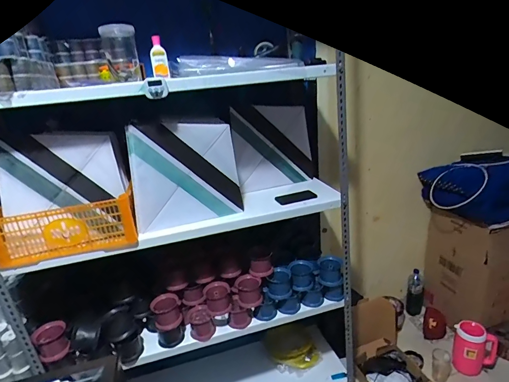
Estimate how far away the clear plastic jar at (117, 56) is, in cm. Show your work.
Endpoints: (115, 23), (124, 81)
Real size ≈ 17.5 cm
Size in pixels = √((124 - 115)² + (81 - 23)²) = 59 px
Focal length ≈ 330 px
Distance from the camera = focal length × real size / size in pixels = 330 × 17.5 / 59 = 97.9 cm
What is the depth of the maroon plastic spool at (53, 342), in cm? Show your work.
Endpoints: (45, 323), (59, 360)
Real size ≈ 14.0 cm
Size in pixels = √((59 - 45)² + (360 - 323)²) = 40 px
Distance from the camera = focal length × real size / size in pixels = 330 × 14.0 / 40 = 115.5 cm
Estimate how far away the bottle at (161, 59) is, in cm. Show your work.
Endpoints: (154, 35), (162, 77)
Real size ≈ 13.4 cm
Size in pixels = √((162 - 154)² + (77 - 35)²) = 43 px
Distance from the camera = focal length × real size / size in pixels = 330 × 13.4 / 43 = 102.8 cm
